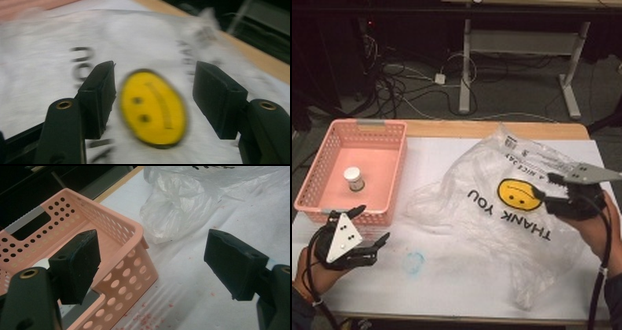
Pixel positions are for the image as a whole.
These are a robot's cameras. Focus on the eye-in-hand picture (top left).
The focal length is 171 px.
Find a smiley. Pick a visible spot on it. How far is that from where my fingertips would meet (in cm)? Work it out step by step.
Where the fingertips would meet: at (154, 79), depth ≈ 11.2 cm
Smiley: at (153, 106), depth ≈ 23.4 cm
Ahead = object depth - fingertip depth = 23.4 - 11.2 = 12.2 cm
Right of the fingertips ≈ 0.8 cm
Down from the fingertips ≈ 4.5 cm
Distance = √(ahead² + right² + down²) = √(12.2² + 0.8² + 4.5²) = 13.0 cm
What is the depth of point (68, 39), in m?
0.31
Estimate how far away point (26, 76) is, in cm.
24.7
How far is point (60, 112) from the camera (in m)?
0.06
